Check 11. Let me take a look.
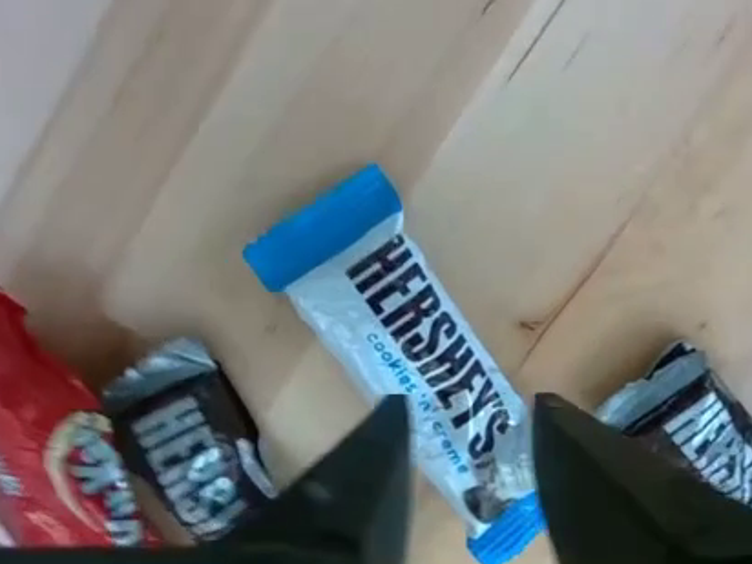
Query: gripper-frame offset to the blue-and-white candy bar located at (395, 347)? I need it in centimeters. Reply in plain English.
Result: It's 1.7 cm to the left, 0.9 cm up and 1.5 cm forward.
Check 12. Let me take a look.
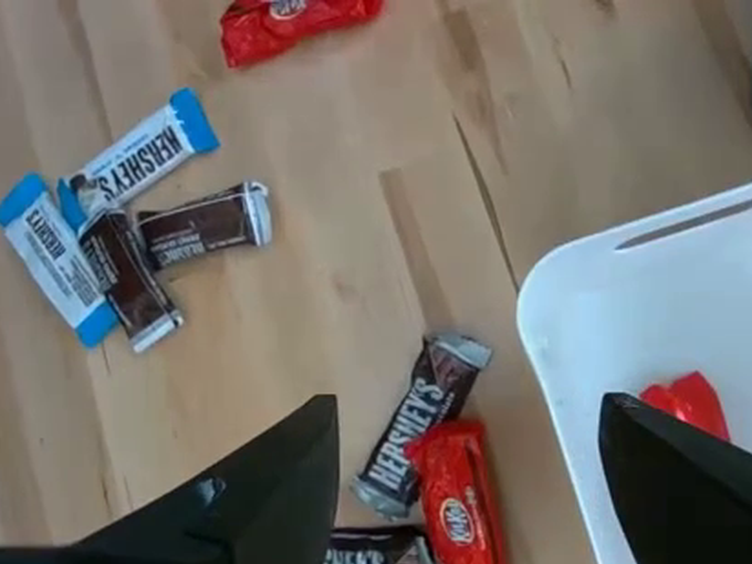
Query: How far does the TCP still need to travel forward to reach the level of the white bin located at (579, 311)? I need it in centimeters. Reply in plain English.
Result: Close to 15.1 cm.
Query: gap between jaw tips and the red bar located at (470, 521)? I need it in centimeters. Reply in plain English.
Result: The fingertips are 14.8 cm from the red bar located at (470, 521).
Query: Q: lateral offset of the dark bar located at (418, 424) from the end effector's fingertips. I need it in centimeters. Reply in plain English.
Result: Looks like 1.5 cm to the left.
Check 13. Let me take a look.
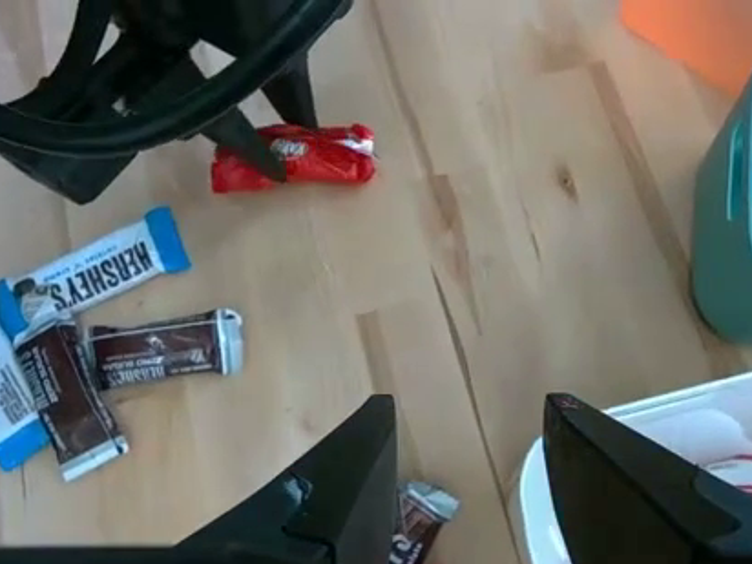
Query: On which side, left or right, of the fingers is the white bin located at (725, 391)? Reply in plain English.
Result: Should be right.
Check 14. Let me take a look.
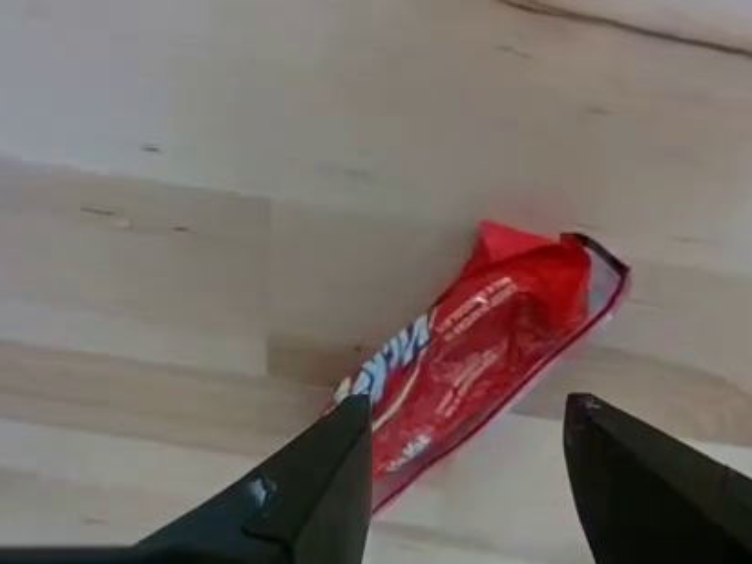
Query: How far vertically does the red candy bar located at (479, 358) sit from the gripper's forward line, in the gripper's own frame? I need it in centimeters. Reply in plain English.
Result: Estimate: 0.9 cm up.
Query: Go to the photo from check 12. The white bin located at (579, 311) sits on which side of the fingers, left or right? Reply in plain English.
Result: Right, no doubt.
